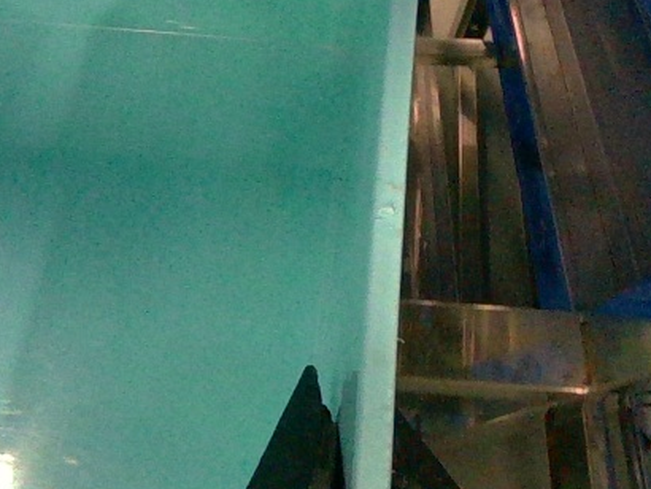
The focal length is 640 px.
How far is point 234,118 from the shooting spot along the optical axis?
20.4cm

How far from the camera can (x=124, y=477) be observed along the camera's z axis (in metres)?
0.164

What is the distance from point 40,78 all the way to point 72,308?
81 mm

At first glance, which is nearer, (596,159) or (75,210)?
(75,210)

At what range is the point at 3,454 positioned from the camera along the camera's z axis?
16.4 centimetres

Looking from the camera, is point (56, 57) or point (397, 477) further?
point (56, 57)

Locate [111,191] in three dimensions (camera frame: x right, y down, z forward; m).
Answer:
(-0.066, -0.016, 0.194)

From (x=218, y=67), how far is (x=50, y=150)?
6.1 cm

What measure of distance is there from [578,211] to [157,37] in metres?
0.240

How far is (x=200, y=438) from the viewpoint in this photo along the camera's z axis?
0.555ft

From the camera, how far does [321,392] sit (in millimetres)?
92

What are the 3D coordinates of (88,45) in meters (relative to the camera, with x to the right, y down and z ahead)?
(-0.080, -0.068, 0.211)

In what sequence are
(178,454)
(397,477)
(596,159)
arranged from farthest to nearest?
(596,159) → (178,454) → (397,477)

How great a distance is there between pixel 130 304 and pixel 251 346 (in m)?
0.037

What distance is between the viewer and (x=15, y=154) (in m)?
0.196

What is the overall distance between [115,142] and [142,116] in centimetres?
1.2

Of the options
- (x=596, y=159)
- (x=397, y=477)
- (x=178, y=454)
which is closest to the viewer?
(x=397, y=477)

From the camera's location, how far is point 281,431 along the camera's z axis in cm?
8.1

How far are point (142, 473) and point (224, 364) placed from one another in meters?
0.035

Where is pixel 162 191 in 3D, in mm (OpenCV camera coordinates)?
(-50, -16, 195)

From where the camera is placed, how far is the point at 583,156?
14.34 inches

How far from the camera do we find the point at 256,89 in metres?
0.208
